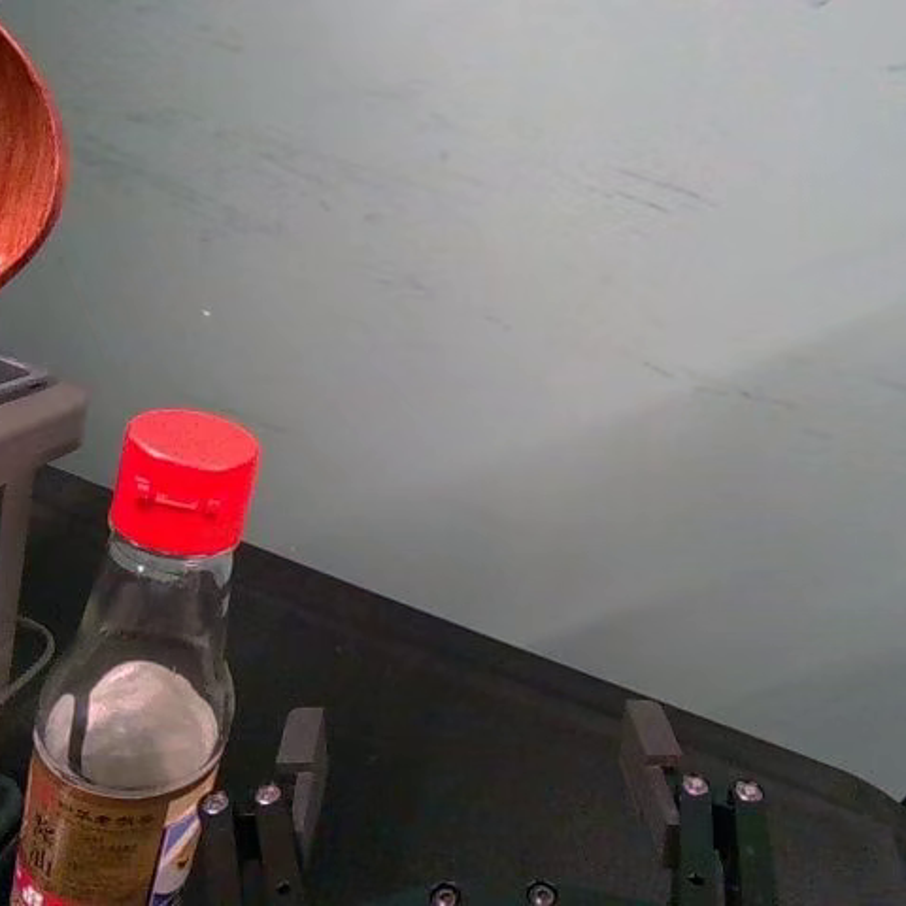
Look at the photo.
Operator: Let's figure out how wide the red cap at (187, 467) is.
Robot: 0.028 meters
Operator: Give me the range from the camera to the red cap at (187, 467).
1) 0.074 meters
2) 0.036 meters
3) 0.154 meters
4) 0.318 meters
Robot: 3
